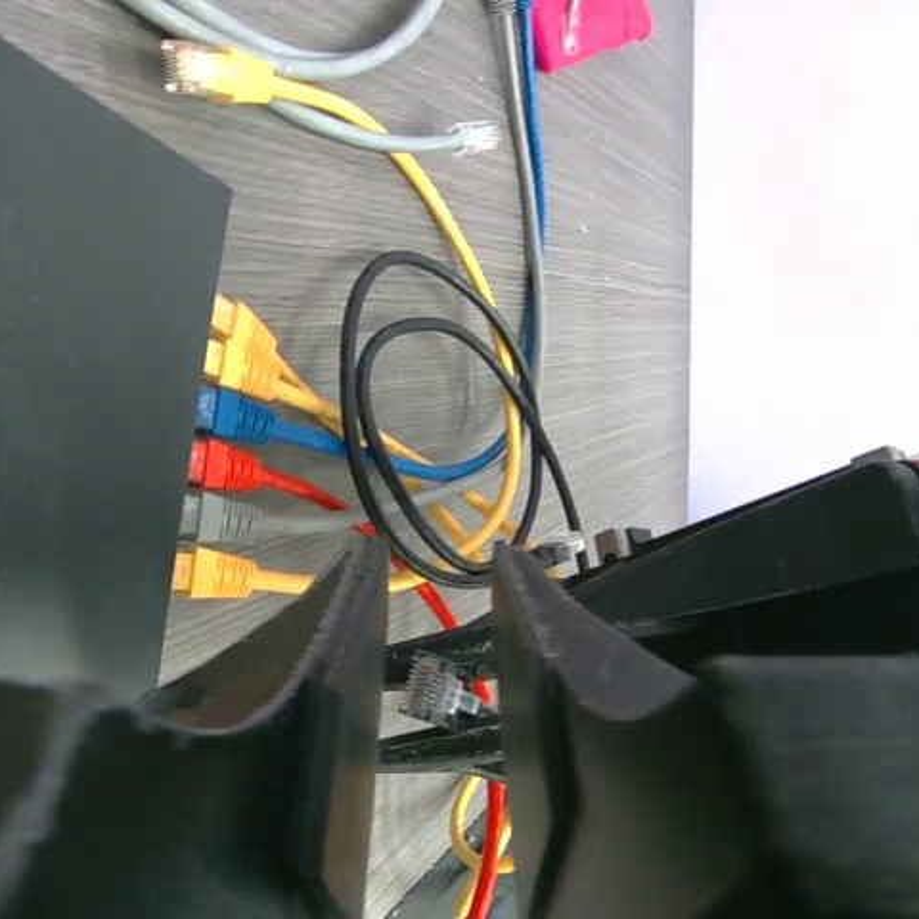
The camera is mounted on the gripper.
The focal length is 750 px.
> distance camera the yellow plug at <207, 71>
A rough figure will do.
7 in
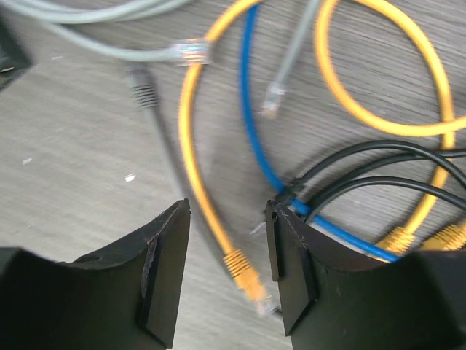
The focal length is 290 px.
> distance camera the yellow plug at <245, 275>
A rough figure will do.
7 in
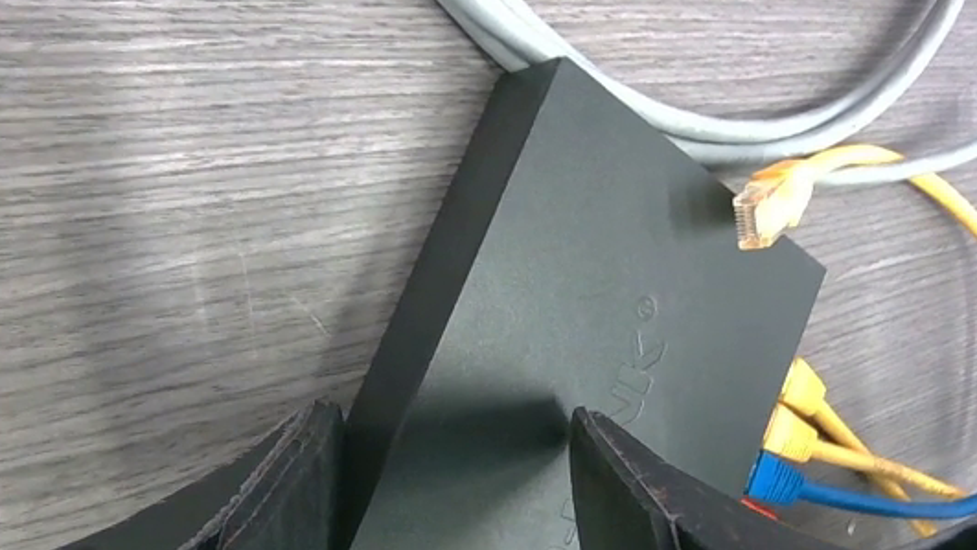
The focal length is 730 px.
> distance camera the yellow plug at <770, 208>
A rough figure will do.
6 in
